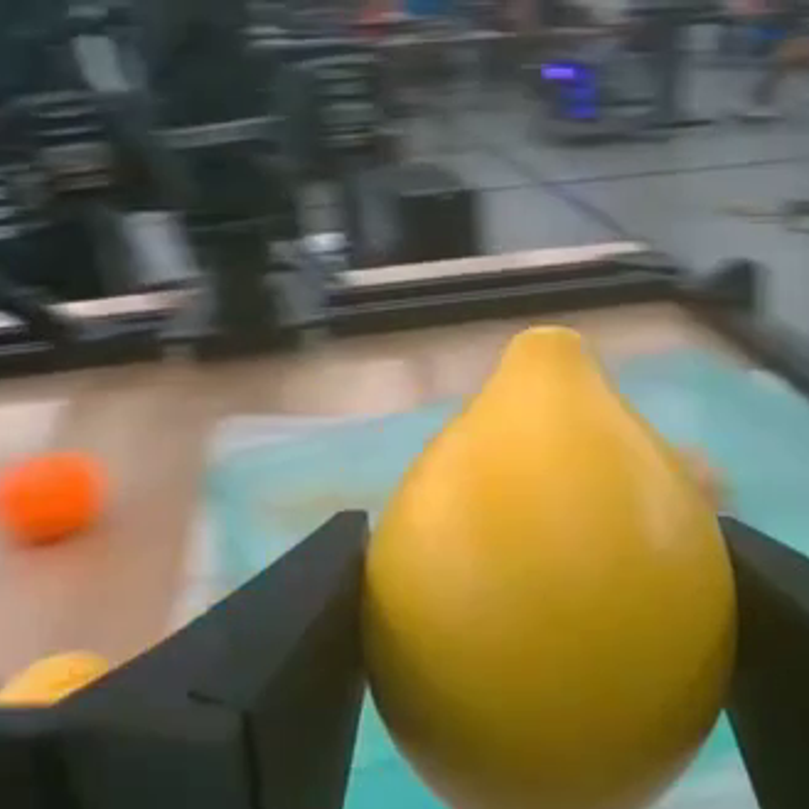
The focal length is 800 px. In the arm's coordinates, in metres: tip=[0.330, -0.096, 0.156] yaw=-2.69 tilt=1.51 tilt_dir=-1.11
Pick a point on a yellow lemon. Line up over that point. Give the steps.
Yellow lemon: pixel (549, 603)
Going straight down, the gripper lands at: (537, 569)
Error right in the picture ≈ -0.001 m
Error up in the picture ≈ -0.027 m
Picture right, in the arm's axes = (cos(yaw), sin(yaw)) = (cos(-2.69), sin(-2.69)) = (-0.900, -0.436)
Picture up, in the arm's axes = (-sin(yaw), cos(yaw)) = (0.436, -0.900)
Move = error right × picture right + error up × picture up = -0.001 × (-0.900, -0.436) + (-0.027) × (0.436, -0.900) = (-0.011, 0.025) m
New position = tip + move = (0.330, -0.096) + (-0.011, 0.025) = (0.319, -0.071) m
Distance to move = √((-0.011)² + 0.025²) = 0.027 m
Lined up before the move (within 0.02 m)? 0.027 ≥ 0.02, so no
